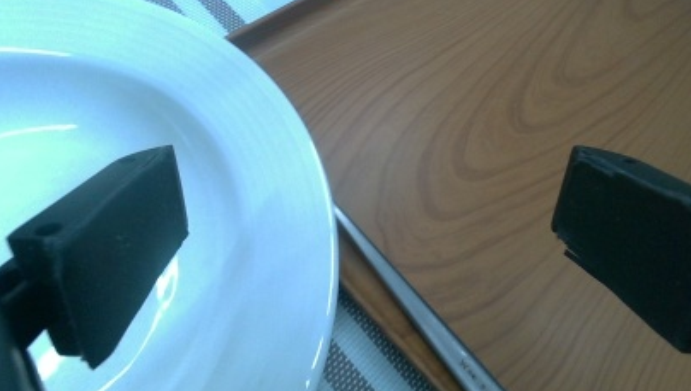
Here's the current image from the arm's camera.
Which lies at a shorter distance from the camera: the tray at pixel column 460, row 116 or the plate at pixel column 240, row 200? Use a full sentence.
Measured from the camera, the closer of the tray at pixel column 460, row 116 and the plate at pixel column 240, row 200 is the plate.
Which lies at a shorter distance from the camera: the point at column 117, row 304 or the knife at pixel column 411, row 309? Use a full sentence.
Measured from the camera, the closer of the point at column 117, row 304 and the knife at pixel column 411, row 309 is the point at column 117, row 304.
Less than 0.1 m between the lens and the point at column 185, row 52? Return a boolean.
false
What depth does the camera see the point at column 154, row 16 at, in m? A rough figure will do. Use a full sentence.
The point at column 154, row 16 appears at a camera distance of 0.15 m.
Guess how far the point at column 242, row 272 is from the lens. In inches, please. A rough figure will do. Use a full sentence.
The camera is separated from the point at column 242, row 272 by 5 in.
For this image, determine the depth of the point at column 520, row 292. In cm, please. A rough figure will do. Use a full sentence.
From the viewpoint of this photo, the point at column 520, row 292 is 16 cm away.
